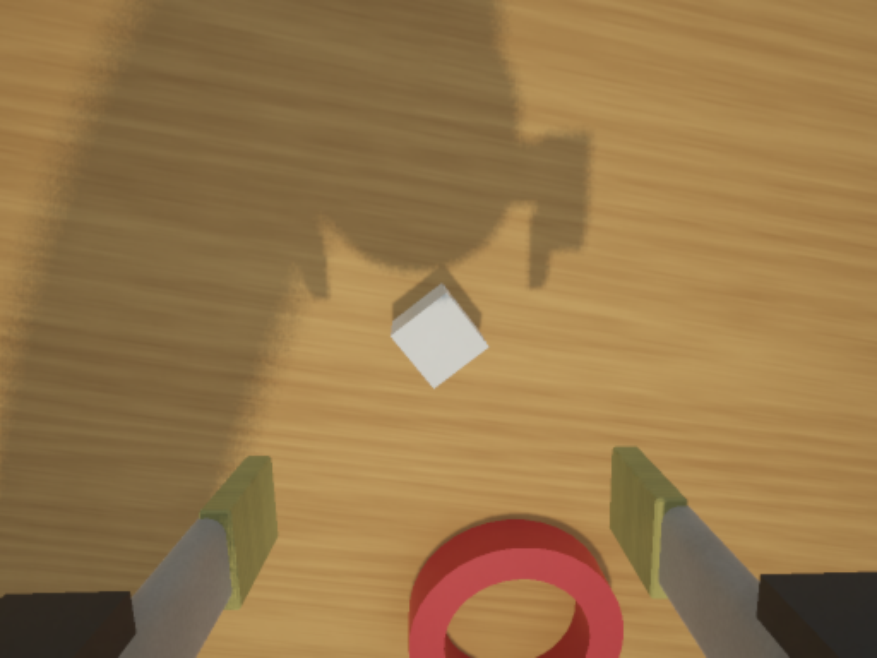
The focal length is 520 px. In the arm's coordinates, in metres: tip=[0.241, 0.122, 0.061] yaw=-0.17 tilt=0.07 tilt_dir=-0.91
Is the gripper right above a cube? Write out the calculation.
Cube: pixel (437, 336)
Going straight down, the gripper lands at: (427, 367)
Offset right in the image: about 0.005 m
Offset up in the image: about 0.014 m
Image right, in the arm's axes = (cos(yaw), sin(yaw)) = (cos(-0.17), sin(-0.17)) = (0.986, -0.169)
Image up, in the arm's axes = (-sin(yaw), cos(yaw)) = (0.169, 0.986)
Move = offset right * image right + offset up * image up = 0.005 * (0.986, -0.169) + 0.014 * (0.169, 0.986) = (0.007, 0.013) m
Goal = tip + move = (0.241, 0.122) + (0.007, 0.013) = (0.248, 0.135) m
Distance to move = sqrt(0.007^2 + 0.013^2) = 0.015 m
Lined up (within 0.02 m)? 0.015 < 0.02, so yes
